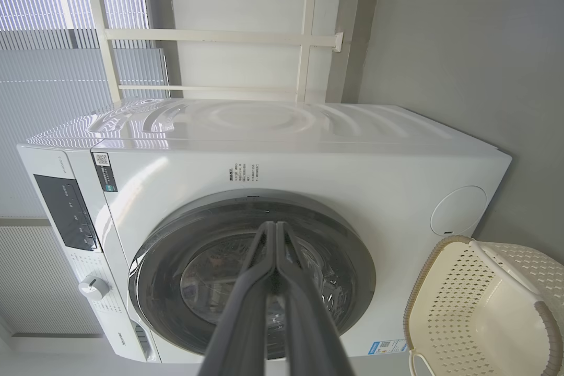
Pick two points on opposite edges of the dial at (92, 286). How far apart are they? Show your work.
Physical size ≈ 5.2 cm
Edges: (84, 278), (103, 297)
Size in pixels = √((103 − 84)² + (297 − 278)²) = 27 px
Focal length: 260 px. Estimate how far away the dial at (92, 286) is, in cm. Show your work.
Distance from the camera = focal length × physical size ÷ size in pixels = 260 × 5.2 ÷ 27 = 50.1 cm
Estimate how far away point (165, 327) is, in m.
0.494
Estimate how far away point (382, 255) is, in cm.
48.0
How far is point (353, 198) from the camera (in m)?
0.414
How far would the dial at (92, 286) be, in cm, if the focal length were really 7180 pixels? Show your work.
Distance from the camera = focal length × physical size ÷ size in pixels = 7180 × 5.2 ÷ 27 = 1382.8 cm
